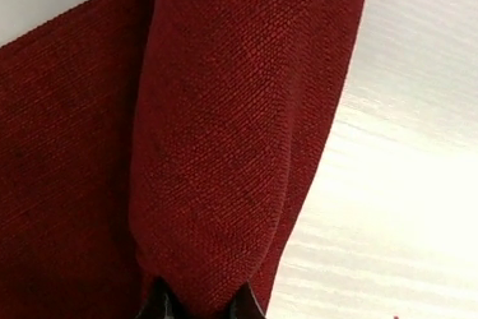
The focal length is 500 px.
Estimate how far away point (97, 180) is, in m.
0.15
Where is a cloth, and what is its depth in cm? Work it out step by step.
Position in the image: (139, 140)
Opposite edges: (89, 1), (274, 275)
Size in pixels = sqrt((274 - 89)^2 + (275 - 1)^2) = 331 px
Physical size ≈ 9.9 cm
Depth = focal length * physical size / size in pixels = 500 * 9.9 / 331 = 15.0 cm
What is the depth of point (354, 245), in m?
0.17
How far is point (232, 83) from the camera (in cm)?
13.0
